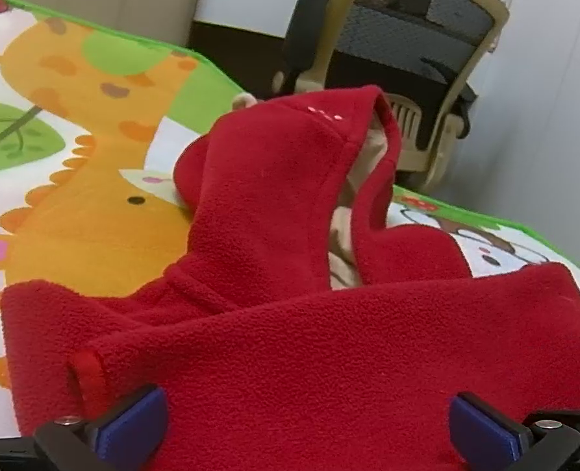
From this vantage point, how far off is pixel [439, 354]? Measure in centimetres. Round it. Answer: around 18 cm
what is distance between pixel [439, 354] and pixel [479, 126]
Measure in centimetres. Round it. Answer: around 147 cm
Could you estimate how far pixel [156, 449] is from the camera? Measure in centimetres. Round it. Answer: around 13 cm
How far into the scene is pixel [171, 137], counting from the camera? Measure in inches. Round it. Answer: around 21 in
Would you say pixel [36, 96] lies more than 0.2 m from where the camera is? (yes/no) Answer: yes
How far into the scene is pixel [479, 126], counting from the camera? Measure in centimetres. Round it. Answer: around 148 cm
